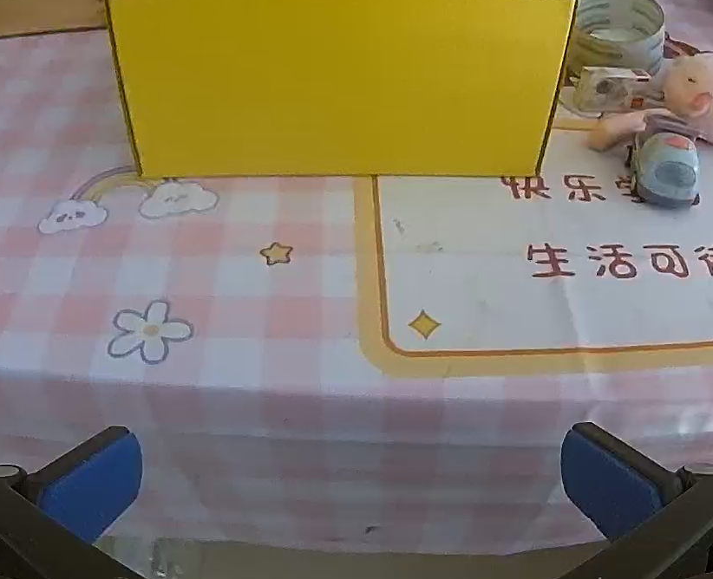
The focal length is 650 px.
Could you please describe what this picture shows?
A gripper with blue pads faces a table covered with a pink and white checked cloth, with a large yellow box-like object at the back and a few small items to the right.
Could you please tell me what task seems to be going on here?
Possibly handling items on a table
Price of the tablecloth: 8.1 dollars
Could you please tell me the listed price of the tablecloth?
The tablecloth is listed at 8.1 dollars.
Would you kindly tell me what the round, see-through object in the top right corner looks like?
It looks like a roll of clear tape.
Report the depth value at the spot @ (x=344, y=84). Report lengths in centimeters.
33 cm
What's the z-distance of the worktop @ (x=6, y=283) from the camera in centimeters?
31 cm
